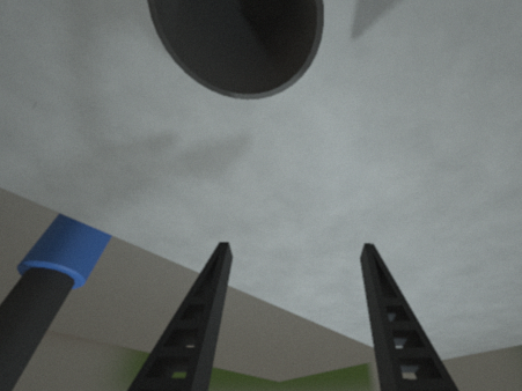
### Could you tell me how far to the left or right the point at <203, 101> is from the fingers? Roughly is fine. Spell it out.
Left by eighty-seven millimetres.

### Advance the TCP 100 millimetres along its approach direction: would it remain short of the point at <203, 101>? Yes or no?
Yes.

